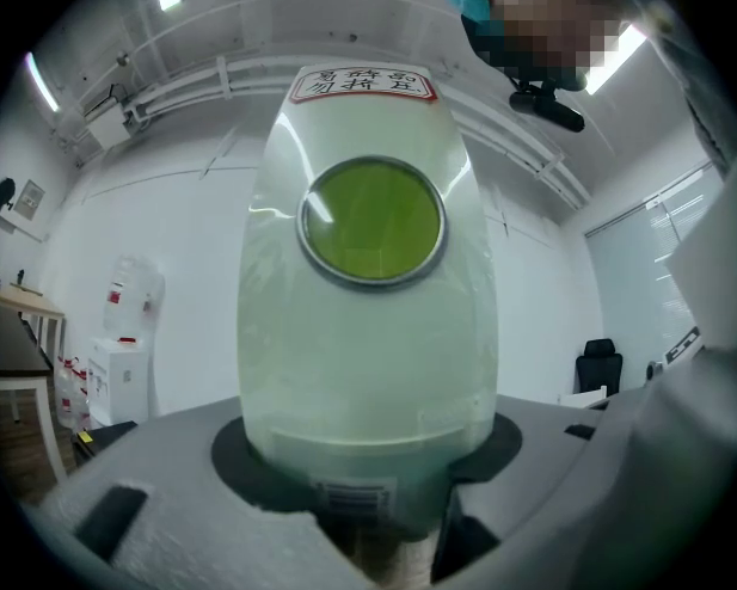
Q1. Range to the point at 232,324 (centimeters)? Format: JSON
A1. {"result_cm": 78.0}

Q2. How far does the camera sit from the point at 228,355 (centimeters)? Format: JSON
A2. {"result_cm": 74.5}

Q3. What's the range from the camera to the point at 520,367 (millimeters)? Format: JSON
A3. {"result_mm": 1022}

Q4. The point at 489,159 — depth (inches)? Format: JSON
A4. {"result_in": 51.2}

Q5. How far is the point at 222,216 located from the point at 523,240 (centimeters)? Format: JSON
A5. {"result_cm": 239.8}

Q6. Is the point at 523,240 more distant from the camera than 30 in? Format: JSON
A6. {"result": true}

